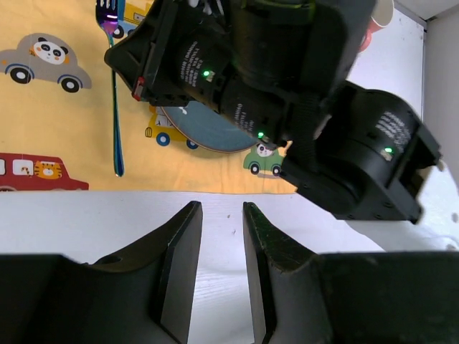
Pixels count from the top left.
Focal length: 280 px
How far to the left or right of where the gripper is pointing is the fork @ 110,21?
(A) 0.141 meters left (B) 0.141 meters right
(A) 0.141 meters left
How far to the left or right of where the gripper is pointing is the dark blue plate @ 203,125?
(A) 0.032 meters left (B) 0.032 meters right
(A) 0.032 meters left
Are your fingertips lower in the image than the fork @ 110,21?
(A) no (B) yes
(B) yes
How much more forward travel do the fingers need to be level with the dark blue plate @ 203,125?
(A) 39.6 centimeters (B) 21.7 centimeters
(B) 21.7 centimeters
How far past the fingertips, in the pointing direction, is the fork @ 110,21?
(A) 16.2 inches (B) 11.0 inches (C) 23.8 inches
(B) 11.0 inches
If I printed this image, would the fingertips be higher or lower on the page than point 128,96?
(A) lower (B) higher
(A) lower
